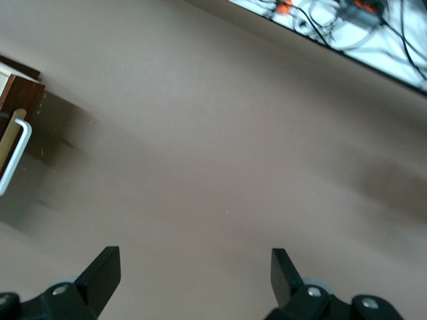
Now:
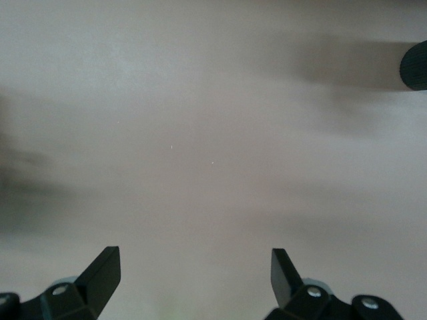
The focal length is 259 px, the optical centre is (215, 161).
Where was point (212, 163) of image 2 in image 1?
[258, 237]
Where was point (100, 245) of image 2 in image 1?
[127, 277]
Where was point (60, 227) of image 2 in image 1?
[97, 247]
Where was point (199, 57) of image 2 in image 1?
[279, 144]
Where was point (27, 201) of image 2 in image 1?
[77, 213]
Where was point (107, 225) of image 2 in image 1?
[141, 260]
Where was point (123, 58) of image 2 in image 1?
[213, 122]
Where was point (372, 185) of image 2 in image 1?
[398, 307]
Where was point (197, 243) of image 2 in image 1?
[218, 305]
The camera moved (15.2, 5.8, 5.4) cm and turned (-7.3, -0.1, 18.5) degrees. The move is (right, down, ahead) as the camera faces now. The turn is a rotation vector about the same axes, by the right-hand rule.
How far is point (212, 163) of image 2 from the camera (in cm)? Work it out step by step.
Match in image 1: (258, 237)
Lens distortion: small
With the camera's turn undone = (258, 237) rotated by (7.3, 0.1, -18.5) degrees = (274, 186)
Parallax in x = 274 - 212 = 62 px
Pixels from centre = 274 - 215 = 59 px
Depth = (focal length * move right - pixels from centre * move ahead) / parallax = (259 * 15.2 - 59 * 5.4) / 62 = (3936.8 - 318.6) / 62 = 3618.2 / 62 = 58.4 cm
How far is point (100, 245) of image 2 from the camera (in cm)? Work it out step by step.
Match in image 1: (127, 277)
Lens distortion: small
With the camera's turn undone = (127, 277) rotated by (7.3, 0.1, -18.5) degrees = (166, 260)
Parallax in x = 166 - 100 = 66 px
Pixels from centre = 166 - 215 = -49 px
Depth = (focal length * move right - pixels from centre * move ahead) / parallax = (259 * 15.2 - (-49) * 5.4) / 66 = (3936.8 - (-264.6)) / 66 = 4201.4 / 66 = 63.7 cm
